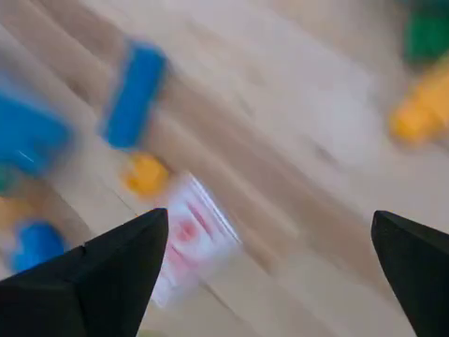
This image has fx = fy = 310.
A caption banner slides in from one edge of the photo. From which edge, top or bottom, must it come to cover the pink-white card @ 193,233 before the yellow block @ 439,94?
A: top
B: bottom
B: bottom
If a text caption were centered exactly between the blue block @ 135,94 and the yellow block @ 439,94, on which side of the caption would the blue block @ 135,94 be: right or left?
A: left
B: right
A: left
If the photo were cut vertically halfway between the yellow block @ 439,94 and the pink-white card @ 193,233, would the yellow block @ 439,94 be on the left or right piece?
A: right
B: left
A: right
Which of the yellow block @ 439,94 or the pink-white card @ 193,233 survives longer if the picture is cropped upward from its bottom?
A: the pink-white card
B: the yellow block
B: the yellow block
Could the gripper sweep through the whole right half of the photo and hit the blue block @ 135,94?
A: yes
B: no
B: no
